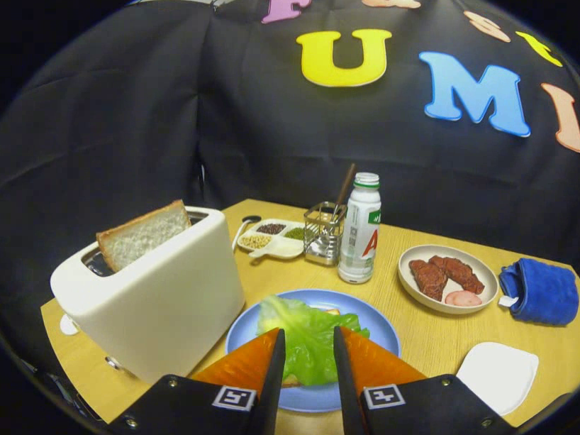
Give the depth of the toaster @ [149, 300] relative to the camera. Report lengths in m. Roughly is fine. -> 0.15 meters
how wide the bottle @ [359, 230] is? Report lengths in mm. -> 58 millimeters
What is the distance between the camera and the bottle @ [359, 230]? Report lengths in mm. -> 365 millimeters
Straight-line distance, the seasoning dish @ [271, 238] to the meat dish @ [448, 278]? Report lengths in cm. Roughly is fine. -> 42 centimeters
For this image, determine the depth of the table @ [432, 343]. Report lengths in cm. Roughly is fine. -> 26 centimeters
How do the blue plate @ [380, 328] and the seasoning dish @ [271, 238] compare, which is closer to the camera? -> the blue plate
